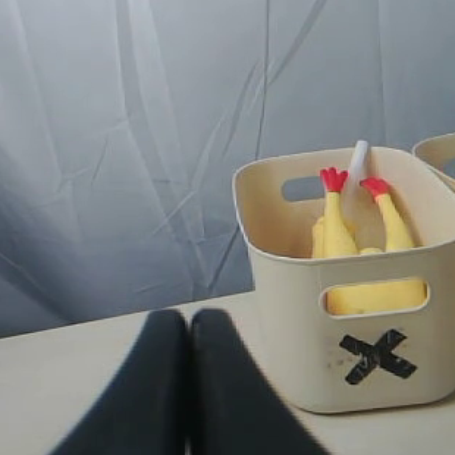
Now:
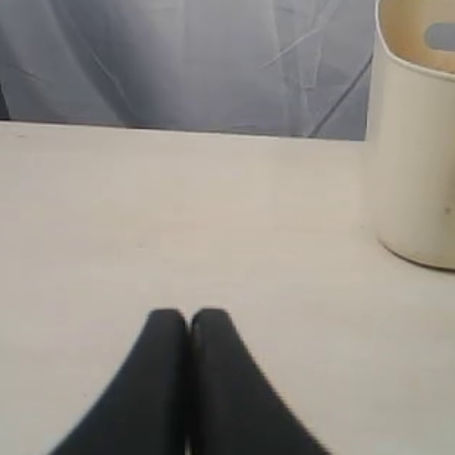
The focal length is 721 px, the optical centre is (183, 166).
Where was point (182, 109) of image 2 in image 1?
[90, 284]
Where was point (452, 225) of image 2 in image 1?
[336, 376]
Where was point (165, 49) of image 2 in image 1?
[62, 235]
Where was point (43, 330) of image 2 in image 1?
out of view
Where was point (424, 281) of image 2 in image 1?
[327, 429]
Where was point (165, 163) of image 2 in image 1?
[83, 361]
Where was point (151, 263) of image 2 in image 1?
out of view
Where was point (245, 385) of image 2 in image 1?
on the gripper
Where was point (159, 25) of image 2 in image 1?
[52, 216]
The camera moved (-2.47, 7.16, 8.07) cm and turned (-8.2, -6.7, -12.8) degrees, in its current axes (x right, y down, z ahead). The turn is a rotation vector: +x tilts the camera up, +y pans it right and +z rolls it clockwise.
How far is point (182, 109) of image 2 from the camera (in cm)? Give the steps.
Same point in image 1: (90, 284)
Lens distortion: small
Corrected for the turn = (90, 284) rotated by (8.2, 6.7, 12.8) degrees = (163, 166)
Disparity in y = 166 − 109 = 57 px
Pixels from centre = 166 − 166 = 0 px
Depth = (focal length × move down − pixels from centre × move ahead) / disparity = (721 × 7.16 − 0 × 8.07) / 57 = (5162.36 − 0) / 57 = 5162.36 / 57 = 90.6 cm
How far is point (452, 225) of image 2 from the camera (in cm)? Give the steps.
Same point in image 1: (336, 376)
Lens distortion: small
Corrected for the turn = (336, 376) rotated by (8.2, 6.7, 12.8) degrees = (380, 310)
Disparity in y = 310 − 225 = 85 px
Pixels from centre = 310 − 166 = 144 px
Depth = (focal length × move down − pixels from centre × move ahead) / disparity = (721 × 7.16 − 144 × 8.07) / 85 = (5162.36 − 1162.08) / 85 = 4000.28 / 85 = 47.1 cm
